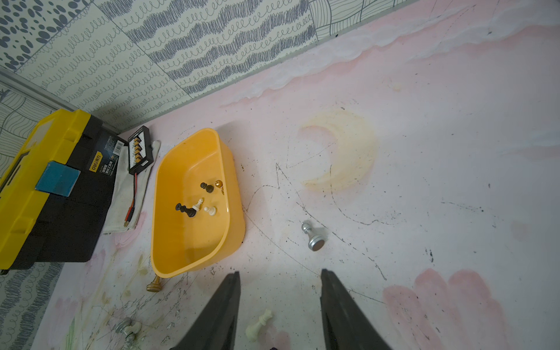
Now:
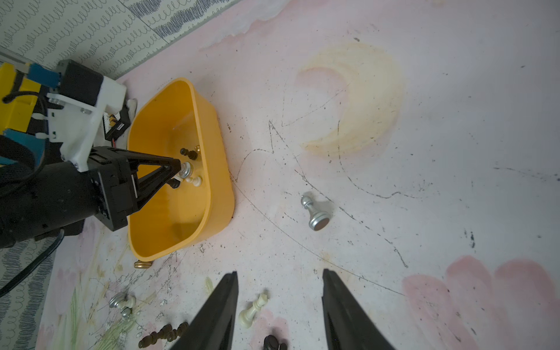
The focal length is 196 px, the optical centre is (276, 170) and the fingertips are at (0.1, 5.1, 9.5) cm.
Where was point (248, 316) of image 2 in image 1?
[253, 330]
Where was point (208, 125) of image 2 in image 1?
[227, 164]
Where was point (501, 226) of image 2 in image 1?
[449, 245]
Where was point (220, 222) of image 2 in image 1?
[232, 246]
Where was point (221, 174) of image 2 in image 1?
[236, 204]
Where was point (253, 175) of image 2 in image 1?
[262, 206]
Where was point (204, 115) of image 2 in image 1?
[225, 156]
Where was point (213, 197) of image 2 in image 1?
[231, 222]
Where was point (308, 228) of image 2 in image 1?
[308, 249]
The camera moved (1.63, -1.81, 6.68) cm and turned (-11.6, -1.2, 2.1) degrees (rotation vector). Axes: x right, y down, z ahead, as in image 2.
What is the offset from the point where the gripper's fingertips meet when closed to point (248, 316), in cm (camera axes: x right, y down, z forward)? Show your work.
In image 1: (253, 330)
Lens distortion: small
With the camera's turn undone = (253, 330) rotated by (11.6, 1.2, -2.1) degrees = (264, 273)
Disparity in y = 273 − 316 = -43 px
Pixels from centre = 273 − 170 = 103 px
Depth = (focal length × move down − pixels from centre × move ahead) ÷ disparity = (196 × (-1.81) − 103 × 6.68) ÷ (-43) = (-354.76 − 688.04) ÷ (-43) = -1042.8 ÷ (-43) = 24.3 cm
Right of the camera ≈ -3.5 cm
Down from the camera ≈ 16.8 cm
From the fingertips = (right, down, depth) − fingertips = (-3.5, 16.8, 24.3) − (0.1, 5.1, 9.5) = (-3.6, 11.7, 14.8) cm
Is that point where the fingertips would close? no
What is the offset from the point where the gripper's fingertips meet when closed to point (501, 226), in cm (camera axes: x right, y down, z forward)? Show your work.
In image 1: (449, 245)
Lens distortion: small
With the camera's turn undone = (449, 245) rotated by (11.6, 1.2, -2.1) degrees = (449, 197)
Disparity in x = 449 − 501 = -52 px
Pixels from centre = 449 − 276 = 173 px
Depth = (focal length × move right − pixels from centre × move ahead) ÷ disparity = (196 × 1.63 − 173 × 6.68) ÷ (-52) = (319.48 − 1155.64) ÷ (-52) = -836.16 ÷ (-52) = 16.1 cm
Right of the camera ≈ 18.5 cm
Down from the camera ≈ 4.3 cm
From the fingertips = (right, down, depth) − fingertips = (18.5, 4.3, 16.1) − (0.1, 5.1, 9.5) = (18.4, -0.8, 6.6) cm
Is that point where the fingertips would close? no
